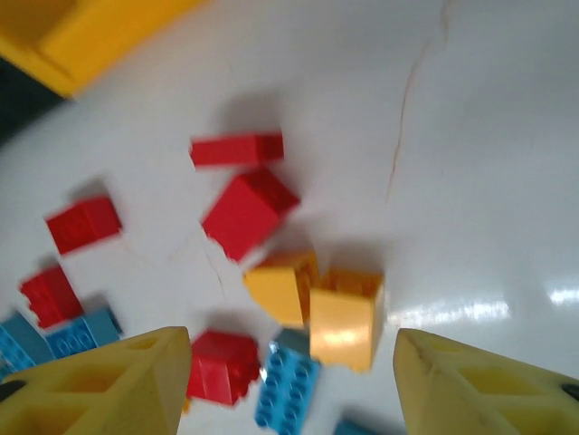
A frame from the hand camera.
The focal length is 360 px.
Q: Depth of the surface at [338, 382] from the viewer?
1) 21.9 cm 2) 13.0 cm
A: 1
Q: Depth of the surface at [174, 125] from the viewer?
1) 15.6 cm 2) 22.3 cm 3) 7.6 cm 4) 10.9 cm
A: 2
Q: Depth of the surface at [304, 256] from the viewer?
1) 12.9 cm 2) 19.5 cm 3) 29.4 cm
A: 2
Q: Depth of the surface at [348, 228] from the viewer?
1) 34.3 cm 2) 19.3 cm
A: 2
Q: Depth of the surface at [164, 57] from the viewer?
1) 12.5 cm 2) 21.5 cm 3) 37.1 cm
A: 2
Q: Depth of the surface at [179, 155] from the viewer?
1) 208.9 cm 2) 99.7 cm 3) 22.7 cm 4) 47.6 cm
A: 3
